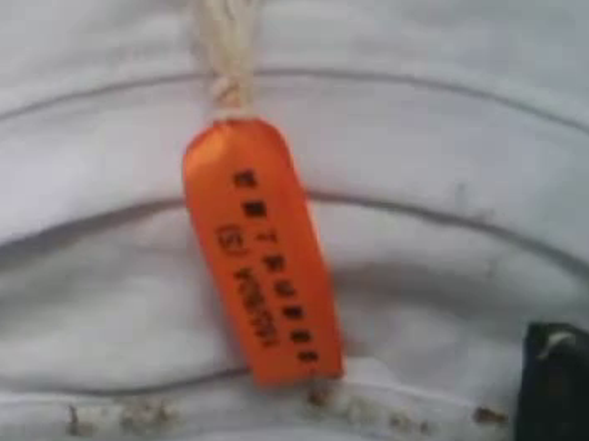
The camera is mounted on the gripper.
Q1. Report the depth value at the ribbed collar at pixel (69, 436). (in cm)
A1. Roughly 13.5cm

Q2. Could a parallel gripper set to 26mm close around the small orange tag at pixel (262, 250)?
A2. Yes

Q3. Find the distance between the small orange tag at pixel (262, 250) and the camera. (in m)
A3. Roughly 0.108m

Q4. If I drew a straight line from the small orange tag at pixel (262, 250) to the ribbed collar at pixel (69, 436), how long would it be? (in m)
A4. Roughly 0.051m

